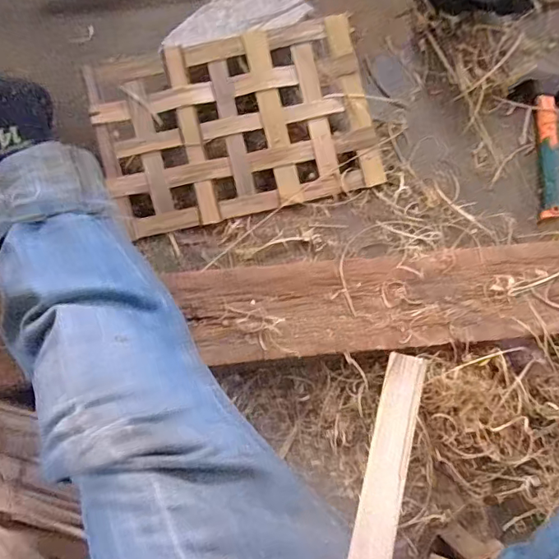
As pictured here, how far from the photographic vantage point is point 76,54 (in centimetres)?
69.2

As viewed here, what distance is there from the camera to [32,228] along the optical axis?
19.34 inches

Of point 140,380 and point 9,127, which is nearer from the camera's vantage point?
point 140,380

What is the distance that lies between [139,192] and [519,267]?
472 millimetres

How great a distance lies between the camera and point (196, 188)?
0.623m

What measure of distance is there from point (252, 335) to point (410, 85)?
1.395 feet

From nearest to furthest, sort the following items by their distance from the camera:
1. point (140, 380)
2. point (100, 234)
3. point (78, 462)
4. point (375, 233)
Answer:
1. point (78, 462)
2. point (140, 380)
3. point (100, 234)
4. point (375, 233)

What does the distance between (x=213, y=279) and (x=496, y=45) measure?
0.536 m

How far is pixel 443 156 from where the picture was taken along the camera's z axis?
2.177 feet

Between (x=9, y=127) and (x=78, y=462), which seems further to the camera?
(x=9, y=127)

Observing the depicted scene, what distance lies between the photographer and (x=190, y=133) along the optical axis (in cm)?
62.1

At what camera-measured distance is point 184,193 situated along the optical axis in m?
0.627

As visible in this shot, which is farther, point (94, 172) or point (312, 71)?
point (312, 71)

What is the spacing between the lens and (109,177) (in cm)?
60.9

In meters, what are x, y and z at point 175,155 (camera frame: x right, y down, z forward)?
(-0.133, -0.158, 0.622)

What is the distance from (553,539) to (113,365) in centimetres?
40.7

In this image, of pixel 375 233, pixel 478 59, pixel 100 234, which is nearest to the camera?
pixel 100 234

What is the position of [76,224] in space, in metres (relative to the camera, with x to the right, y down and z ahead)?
(-0.215, -0.058, 0.515)

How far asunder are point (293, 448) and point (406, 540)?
0.152 m

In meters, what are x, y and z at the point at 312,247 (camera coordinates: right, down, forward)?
(0.043, -0.042, 0.630)

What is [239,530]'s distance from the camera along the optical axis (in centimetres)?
36.0

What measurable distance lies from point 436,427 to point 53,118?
62.5cm

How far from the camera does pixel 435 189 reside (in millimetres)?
645
